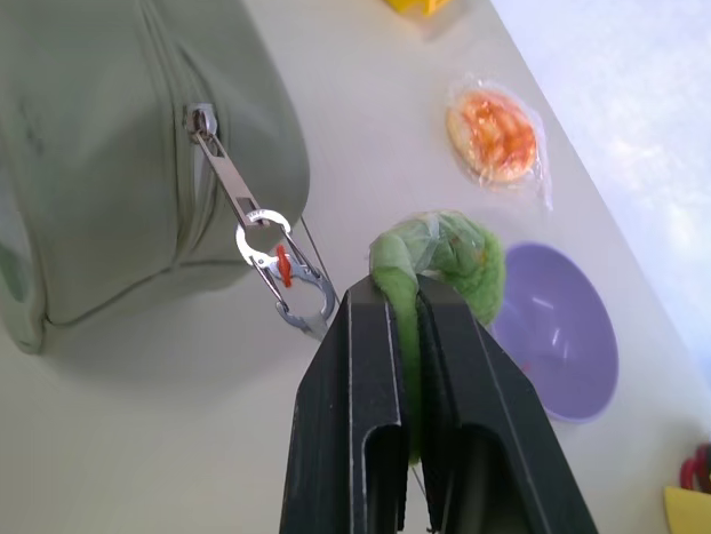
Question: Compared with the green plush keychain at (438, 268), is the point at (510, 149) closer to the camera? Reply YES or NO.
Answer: NO.

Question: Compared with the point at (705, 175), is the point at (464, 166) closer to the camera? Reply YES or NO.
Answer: YES.

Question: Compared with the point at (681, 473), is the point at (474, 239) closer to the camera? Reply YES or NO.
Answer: YES.

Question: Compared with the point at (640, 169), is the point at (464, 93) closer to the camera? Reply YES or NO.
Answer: YES.

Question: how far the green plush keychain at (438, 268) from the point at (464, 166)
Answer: 36.1 cm.

